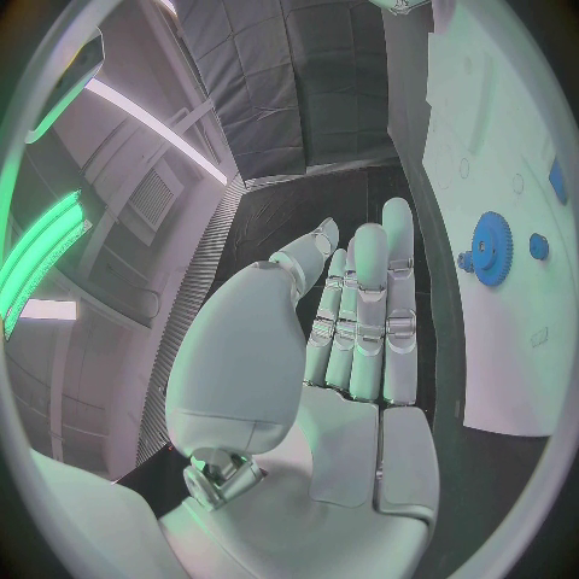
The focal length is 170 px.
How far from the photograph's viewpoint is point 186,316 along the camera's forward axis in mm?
1165

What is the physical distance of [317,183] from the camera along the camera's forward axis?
1102 millimetres

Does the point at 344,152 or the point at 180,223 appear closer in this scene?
the point at 344,152

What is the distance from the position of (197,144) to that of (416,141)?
8.541 ft

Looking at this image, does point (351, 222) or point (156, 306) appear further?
point (156, 306)

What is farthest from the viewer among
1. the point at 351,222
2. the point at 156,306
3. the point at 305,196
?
the point at 156,306

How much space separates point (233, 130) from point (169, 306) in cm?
135.8

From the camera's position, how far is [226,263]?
1162 millimetres

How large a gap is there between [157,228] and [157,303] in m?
0.767

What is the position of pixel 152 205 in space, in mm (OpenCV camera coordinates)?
(-1611, -790, 1404)

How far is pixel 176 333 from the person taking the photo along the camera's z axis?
115.0cm

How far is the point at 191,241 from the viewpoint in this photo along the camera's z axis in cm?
159.8

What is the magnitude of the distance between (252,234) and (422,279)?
3.571 feet

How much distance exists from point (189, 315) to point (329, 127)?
4.890ft

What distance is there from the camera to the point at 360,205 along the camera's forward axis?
89.2cm

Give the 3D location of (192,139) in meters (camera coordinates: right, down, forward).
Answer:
(-1.355, -1.657, 1.639)

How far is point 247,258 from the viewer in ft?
3.552

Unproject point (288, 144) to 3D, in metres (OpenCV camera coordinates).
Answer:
(-0.021, -0.846, 1.009)

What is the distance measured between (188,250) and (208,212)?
0.416 meters

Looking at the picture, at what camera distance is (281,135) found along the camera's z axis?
0.966 metres

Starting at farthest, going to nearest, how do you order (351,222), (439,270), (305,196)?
(305,196), (351,222), (439,270)

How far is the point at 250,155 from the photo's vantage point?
44.47 inches

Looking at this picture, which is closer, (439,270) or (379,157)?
(439,270)
